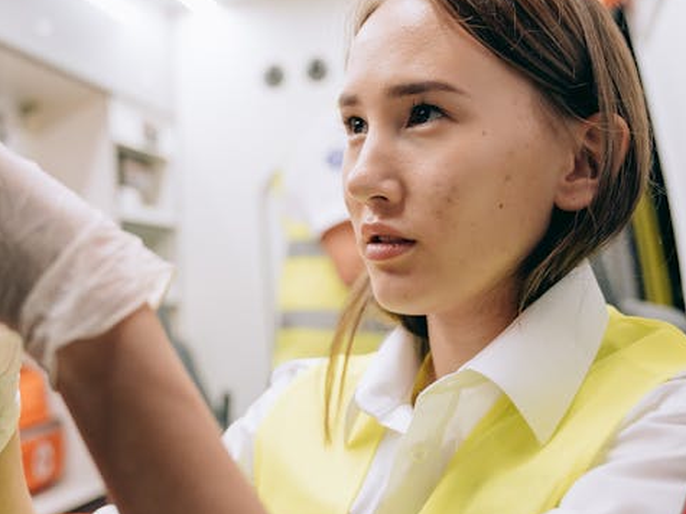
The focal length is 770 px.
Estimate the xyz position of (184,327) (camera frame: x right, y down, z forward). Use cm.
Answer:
(-86, 38, 409)

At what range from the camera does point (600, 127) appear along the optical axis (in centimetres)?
90

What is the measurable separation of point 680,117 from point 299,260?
1062 millimetres

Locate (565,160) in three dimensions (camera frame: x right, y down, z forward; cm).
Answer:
(25, -11, 89)

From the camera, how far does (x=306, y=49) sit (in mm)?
4027

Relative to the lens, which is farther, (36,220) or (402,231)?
(402,231)

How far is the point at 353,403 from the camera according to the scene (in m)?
1.01

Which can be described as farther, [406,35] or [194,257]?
[194,257]

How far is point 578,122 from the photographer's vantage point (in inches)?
35.1

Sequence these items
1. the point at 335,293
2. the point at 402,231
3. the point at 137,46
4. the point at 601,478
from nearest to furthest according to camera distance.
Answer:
the point at 601,478 < the point at 402,231 < the point at 335,293 < the point at 137,46

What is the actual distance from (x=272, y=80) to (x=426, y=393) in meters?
3.39

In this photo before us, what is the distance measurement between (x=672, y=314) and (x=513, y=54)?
103cm

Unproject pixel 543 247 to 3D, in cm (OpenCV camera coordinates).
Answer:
(24, -1, 93)

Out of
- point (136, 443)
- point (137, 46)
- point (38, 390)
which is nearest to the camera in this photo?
point (136, 443)

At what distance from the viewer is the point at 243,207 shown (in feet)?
13.3

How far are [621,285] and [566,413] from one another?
4.26 feet

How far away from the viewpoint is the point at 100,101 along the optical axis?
3.41 m

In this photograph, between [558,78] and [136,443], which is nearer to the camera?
[136,443]

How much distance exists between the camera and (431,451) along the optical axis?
864mm

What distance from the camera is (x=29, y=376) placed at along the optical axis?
3.13 m

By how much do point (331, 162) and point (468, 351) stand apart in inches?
48.5

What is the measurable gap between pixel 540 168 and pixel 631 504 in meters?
0.36

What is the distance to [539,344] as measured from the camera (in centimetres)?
85
